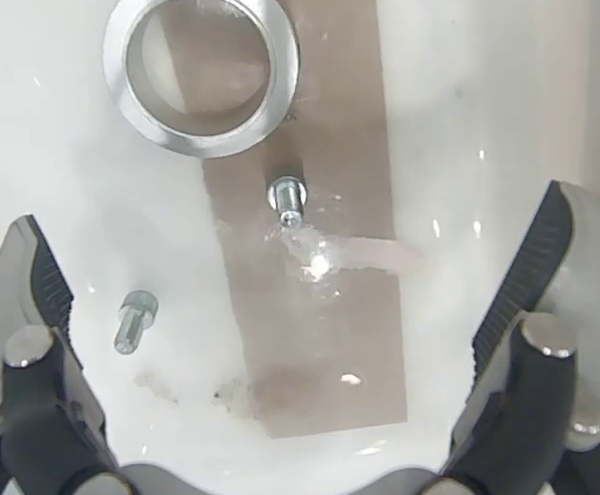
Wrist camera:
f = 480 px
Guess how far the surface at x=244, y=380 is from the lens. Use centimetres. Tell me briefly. Around 20.6 centimetres.
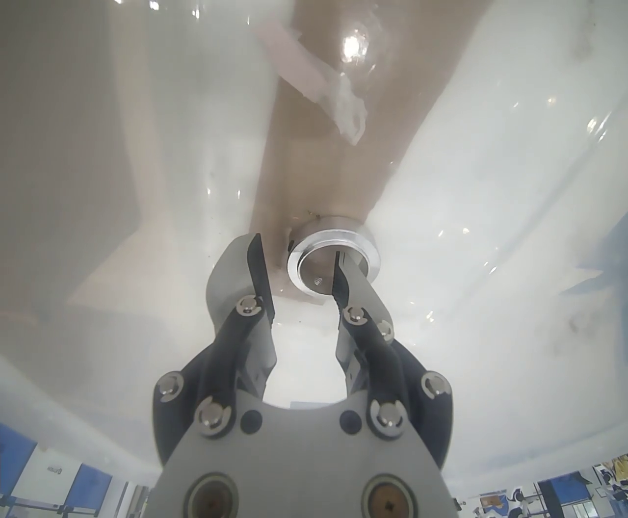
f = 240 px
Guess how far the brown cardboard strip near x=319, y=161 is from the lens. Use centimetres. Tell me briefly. Around 11.0 centimetres.
